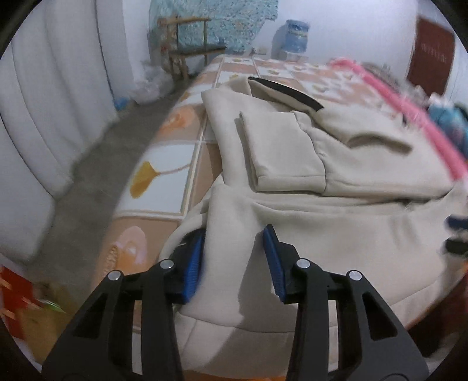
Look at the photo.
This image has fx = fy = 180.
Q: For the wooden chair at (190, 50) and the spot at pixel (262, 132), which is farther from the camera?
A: The wooden chair at (190, 50)
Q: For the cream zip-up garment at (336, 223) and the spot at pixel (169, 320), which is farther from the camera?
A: The cream zip-up garment at (336, 223)
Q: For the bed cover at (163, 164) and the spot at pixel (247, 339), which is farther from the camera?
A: The bed cover at (163, 164)
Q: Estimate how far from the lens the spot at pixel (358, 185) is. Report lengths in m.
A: 0.141 meters
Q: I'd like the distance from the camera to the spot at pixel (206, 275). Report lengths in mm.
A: 93 millimeters
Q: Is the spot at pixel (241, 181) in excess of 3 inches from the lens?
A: Yes
